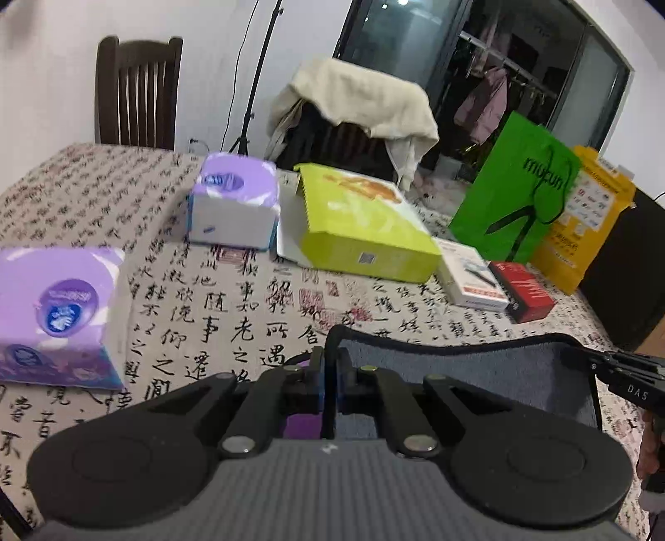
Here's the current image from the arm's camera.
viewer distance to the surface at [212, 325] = 25.8 cm
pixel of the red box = [525, 291]
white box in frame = yes
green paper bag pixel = [511, 195]
